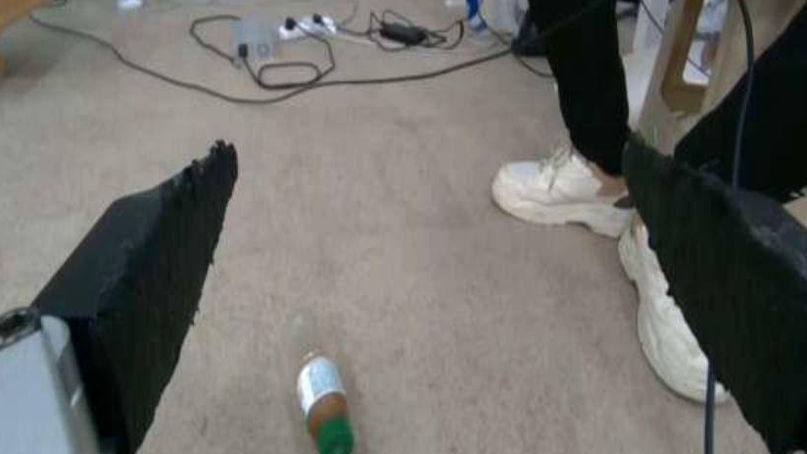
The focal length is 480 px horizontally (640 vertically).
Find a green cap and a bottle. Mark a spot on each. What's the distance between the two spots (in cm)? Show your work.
Green cap: pixel (336, 439), depth ≈ 50.2 cm
Bottle: pixel (323, 400), depth ≈ 52.3 cm
Difference across the image ≈ 2.8 cm
Depth difference = 52.3 − 50.2 = 2.1 cm
Straight-line distance = √(difference across the image² + depth difference²) = √(2.8² + 2.1²) = 3.5 cm
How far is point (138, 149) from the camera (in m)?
1.072
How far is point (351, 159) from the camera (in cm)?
106.2
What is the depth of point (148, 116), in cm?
120.9
